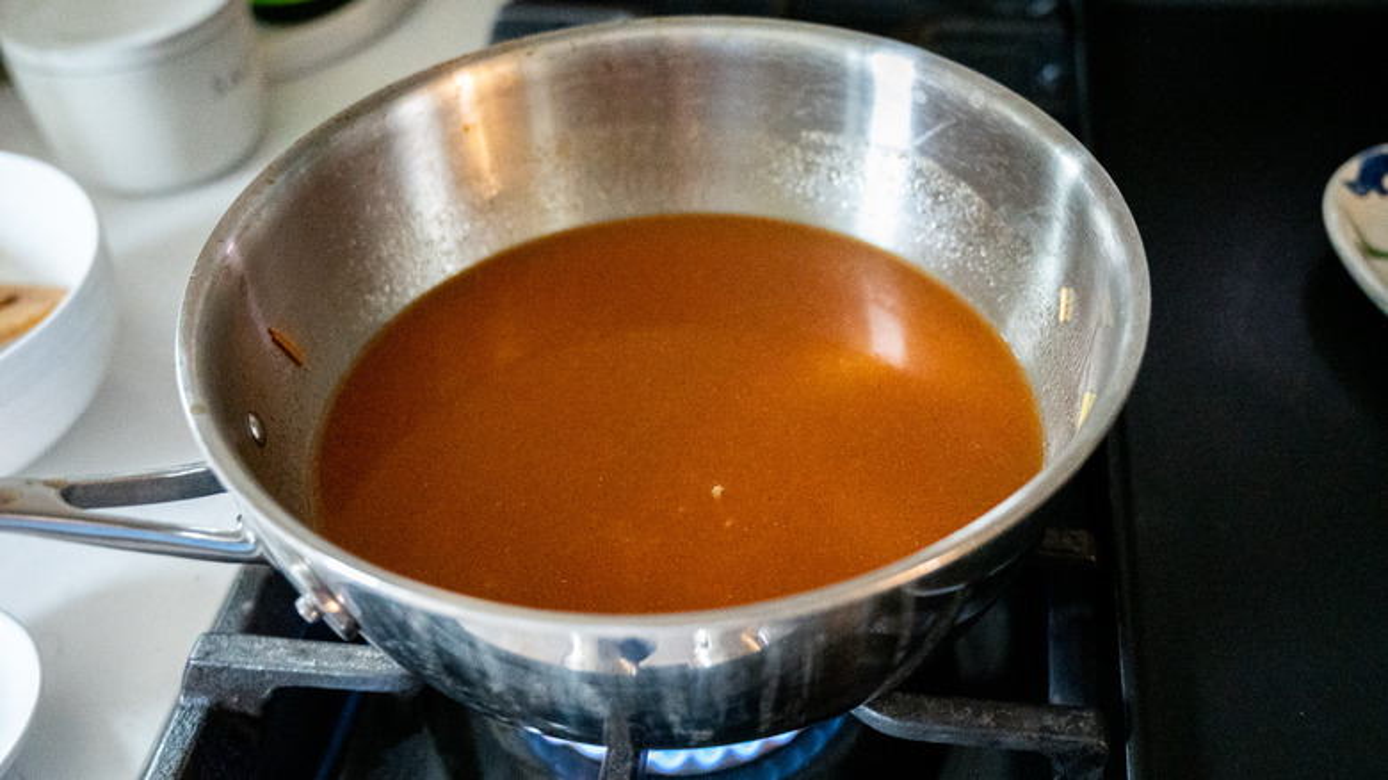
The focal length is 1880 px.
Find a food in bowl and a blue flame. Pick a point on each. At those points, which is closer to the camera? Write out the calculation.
Food in bowl: pixel (671, 417), depth ≈ 51.8 cm
Blue flame: pixel (707, 755), depth ≈ 45.8 cm
Comparison: 45.8 < 51.8
Answer: blue flame
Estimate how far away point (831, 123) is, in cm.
55.2
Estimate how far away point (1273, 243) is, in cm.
57.3
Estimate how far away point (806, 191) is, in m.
0.573
